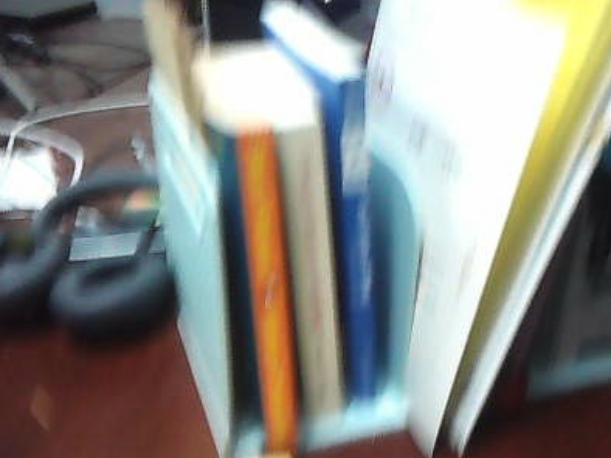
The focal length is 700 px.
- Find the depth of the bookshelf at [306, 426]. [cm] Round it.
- That's 44 centimeters.
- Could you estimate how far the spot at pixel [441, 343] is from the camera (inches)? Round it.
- Roughly 16 inches.
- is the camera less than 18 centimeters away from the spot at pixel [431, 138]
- No.
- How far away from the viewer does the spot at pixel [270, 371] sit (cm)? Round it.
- Close to 39 centimeters.
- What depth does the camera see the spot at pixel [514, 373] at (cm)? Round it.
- Maybe 47 centimeters.
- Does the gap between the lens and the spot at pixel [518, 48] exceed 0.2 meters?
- Yes.
